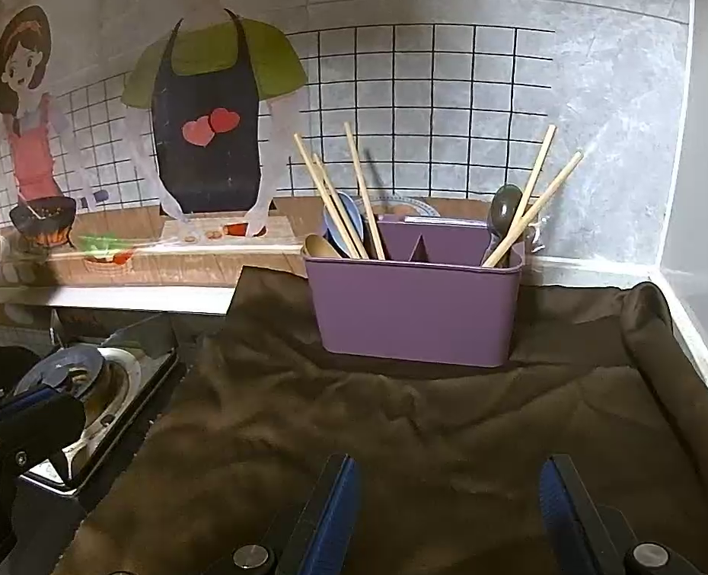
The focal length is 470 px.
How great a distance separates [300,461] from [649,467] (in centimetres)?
26.2

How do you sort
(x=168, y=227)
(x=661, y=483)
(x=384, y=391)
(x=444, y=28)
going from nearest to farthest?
(x=661, y=483) → (x=384, y=391) → (x=444, y=28) → (x=168, y=227)

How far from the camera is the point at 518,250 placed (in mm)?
380

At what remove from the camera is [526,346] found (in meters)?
0.422

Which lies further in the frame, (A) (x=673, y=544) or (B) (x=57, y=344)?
(B) (x=57, y=344)

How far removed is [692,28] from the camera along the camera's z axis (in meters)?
0.334

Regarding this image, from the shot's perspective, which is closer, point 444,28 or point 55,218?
point 444,28

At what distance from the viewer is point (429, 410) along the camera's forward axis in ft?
1.192

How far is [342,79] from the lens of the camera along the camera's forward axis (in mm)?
475

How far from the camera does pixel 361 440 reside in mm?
343

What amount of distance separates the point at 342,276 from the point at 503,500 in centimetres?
22.4

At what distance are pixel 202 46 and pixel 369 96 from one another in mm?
222

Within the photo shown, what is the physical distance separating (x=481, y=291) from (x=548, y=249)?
17.5cm

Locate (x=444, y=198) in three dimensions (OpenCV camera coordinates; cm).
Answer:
(9.7, -9.9, 50.5)

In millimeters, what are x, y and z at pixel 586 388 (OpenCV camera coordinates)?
(194, 83, 352)

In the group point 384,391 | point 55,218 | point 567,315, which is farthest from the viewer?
point 55,218

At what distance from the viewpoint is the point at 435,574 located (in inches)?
9.22

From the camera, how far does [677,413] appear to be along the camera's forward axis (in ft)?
0.931

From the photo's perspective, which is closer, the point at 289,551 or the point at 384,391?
the point at 289,551

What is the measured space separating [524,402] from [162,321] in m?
0.356

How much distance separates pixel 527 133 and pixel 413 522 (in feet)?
1.261

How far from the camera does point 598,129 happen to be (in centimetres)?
41.9

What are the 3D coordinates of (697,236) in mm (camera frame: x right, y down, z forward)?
(319, -59, 355)
